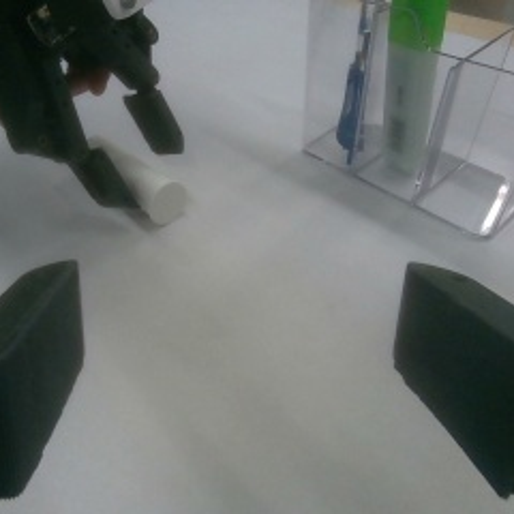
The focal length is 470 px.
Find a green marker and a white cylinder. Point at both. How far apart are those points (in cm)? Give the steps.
Green marker: at (410, 73), depth ≈ 21.8 cm
White cylinder: at (161, 193), depth ≈ 25.9 cm
Offset in the image plane ≈ 13.1 cm
Depth offset = 25.9 - 21.8 = 4.1 cm
Distance = √(offset in the image plane² + depth offset²) = √(13.1² + 4.1²) = 13.7 cm
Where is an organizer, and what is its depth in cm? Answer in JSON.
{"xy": [442, 112], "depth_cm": 21.6}
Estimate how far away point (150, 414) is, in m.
0.19
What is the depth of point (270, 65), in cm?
39.7
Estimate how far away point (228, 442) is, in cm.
18.2
